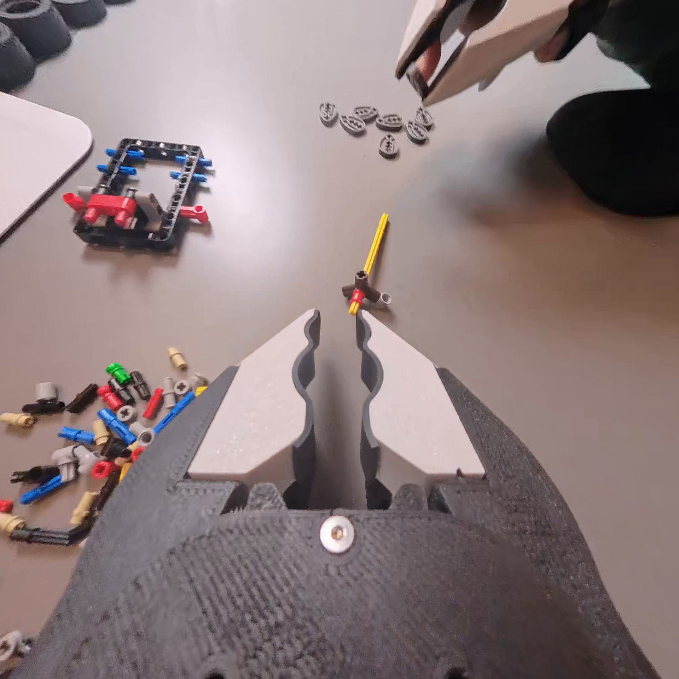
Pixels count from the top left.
Which sits closer to the camera, the spot at 226,146 or the table near 514,330, in this frame?
A) the table near 514,330
B) the spot at 226,146
A) the table near 514,330
Which sits closer to the camera, the spot at 624,38 or the spot at 632,473, in this frame?
A) the spot at 632,473
B) the spot at 624,38
A) the spot at 632,473
Which sits closer to the camera, the yellow axle near 374,247 or the spot at 439,191, in this frame?
A) the yellow axle near 374,247
B) the spot at 439,191
A) the yellow axle near 374,247
Which sits closer to the camera, the spot at 269,130 or the spot at 529,396, in this frame?
A) the spot at 269,130
B) the spot at 529,396
B) the spot at 529,396
how far away is the spot at 109,567 from the camera in this shot
A) 1.3 inches
B) 1.9 inches
B) 1.9 inches
Compute the norm of the vector from the spot at 624,38 to the yellow axle near 374,247.
A) 9.4 inches
B) 4.6 inches
A) 9.4 inches
Kindly provide the distance between the table near 514,330 and the spot at 226,146.
A) 20.4 inches
B) 42.7 inches
C) 89.3 inches
D) 9.7 inches
D) 9.7 inches
